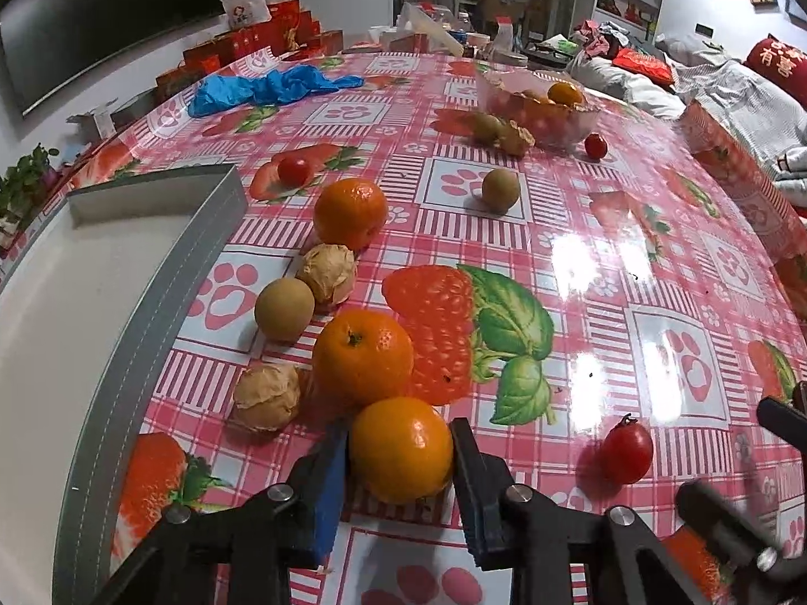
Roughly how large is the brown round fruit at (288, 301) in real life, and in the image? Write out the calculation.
Physical size ≈ 2.8 cm
Endpoints: (266, 336), (301, 281)
Size in the image = √((301 − 266)² + (336 − 281)²) = 65 px
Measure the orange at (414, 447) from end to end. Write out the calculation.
Physical size ≈ 3.2 cm
Endpoints: (349, 458), (452, 442)
Size in the image = √((452 − 349)² + (458 − 442)²) = 104 px
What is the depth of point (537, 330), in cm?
15.5
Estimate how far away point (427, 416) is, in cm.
10.3
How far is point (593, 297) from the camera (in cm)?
16.7
